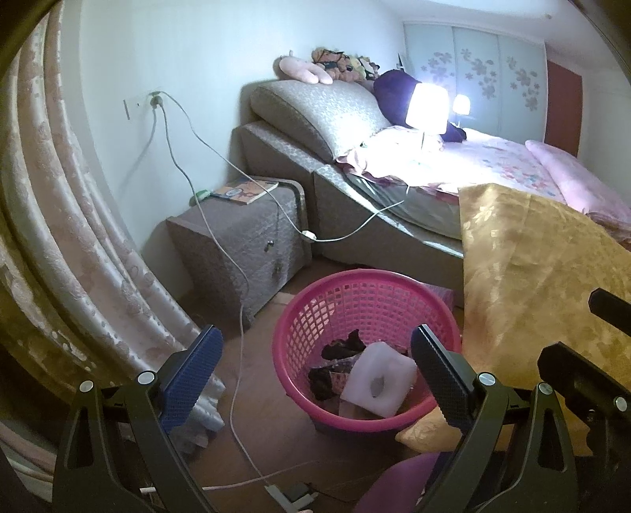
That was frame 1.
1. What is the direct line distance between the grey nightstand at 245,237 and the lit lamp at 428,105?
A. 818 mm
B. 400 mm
A.
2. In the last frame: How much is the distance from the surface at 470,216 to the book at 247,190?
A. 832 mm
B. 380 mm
A.
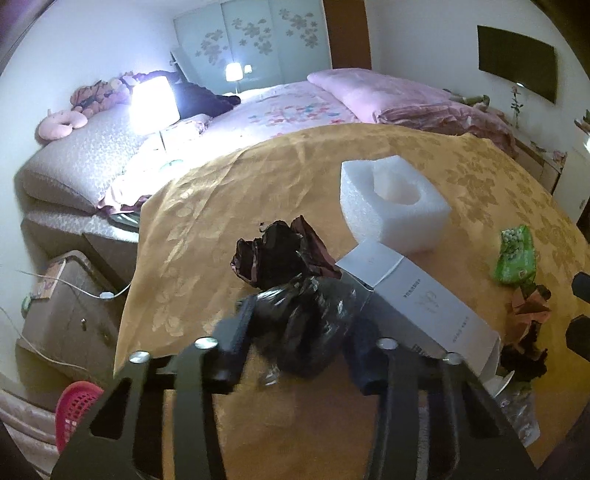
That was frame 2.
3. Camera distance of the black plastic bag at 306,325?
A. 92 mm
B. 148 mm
A.
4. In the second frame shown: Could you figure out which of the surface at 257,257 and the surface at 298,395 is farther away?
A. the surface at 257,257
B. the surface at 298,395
A.
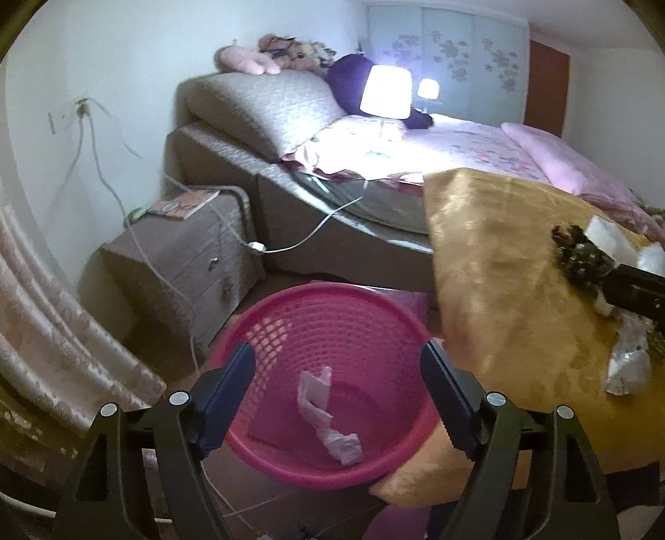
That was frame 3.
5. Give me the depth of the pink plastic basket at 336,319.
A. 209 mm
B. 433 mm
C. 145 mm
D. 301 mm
D.
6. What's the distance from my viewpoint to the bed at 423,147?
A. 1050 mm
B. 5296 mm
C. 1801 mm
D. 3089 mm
A.
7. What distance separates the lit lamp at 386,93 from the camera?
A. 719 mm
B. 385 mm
A.
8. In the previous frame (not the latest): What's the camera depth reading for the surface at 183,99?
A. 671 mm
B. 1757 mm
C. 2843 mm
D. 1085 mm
D.
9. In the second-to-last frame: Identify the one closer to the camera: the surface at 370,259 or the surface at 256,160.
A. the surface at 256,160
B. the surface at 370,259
B.
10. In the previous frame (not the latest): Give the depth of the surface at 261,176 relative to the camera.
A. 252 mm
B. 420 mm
A.
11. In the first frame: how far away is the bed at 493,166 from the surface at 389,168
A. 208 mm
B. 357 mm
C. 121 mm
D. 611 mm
D.
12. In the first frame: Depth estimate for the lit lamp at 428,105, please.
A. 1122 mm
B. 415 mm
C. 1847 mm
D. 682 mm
D.
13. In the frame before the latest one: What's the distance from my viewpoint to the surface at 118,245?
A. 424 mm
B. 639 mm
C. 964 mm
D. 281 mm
B.
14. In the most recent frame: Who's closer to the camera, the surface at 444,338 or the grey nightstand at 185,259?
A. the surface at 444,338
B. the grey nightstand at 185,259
A.
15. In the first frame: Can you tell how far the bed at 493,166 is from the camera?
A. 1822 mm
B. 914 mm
B.
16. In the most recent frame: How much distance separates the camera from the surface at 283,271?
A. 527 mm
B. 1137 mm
B.
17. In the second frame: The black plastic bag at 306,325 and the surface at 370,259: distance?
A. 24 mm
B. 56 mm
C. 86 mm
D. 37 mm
B.
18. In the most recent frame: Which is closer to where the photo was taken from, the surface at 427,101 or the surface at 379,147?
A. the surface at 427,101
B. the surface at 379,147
B.
